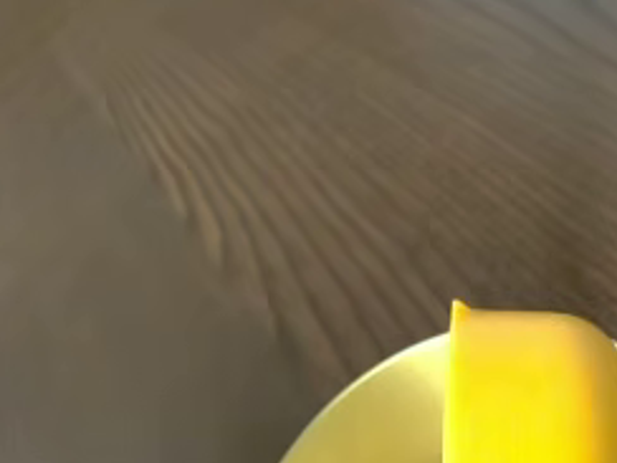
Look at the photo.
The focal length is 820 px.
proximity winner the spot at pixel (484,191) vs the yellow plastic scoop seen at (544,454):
the yellow plastic scoop seen at (544,454)
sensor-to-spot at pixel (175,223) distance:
19.1 inches
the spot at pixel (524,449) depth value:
4.2 inches
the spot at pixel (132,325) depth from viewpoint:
17.5 inches
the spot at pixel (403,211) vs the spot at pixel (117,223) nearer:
the spot at pixel (403,211)
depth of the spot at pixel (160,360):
16.2 inches
